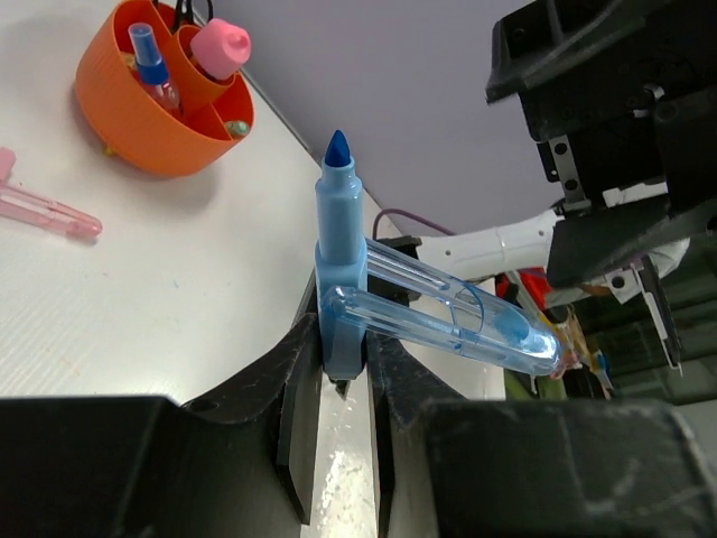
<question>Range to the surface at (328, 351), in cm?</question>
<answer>10.7cm</answer>
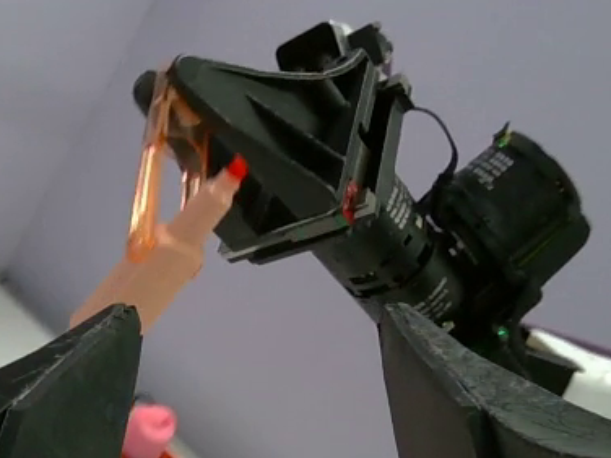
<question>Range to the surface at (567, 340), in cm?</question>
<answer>40.2cm</answer>
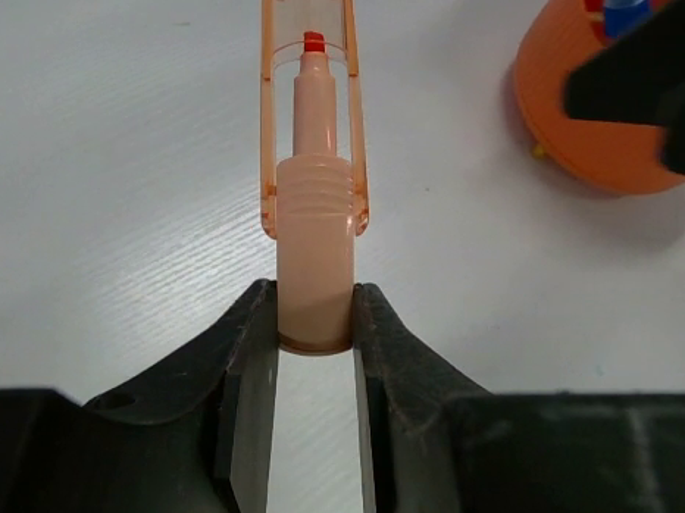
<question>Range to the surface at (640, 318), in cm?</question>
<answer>35.6cm</answer>
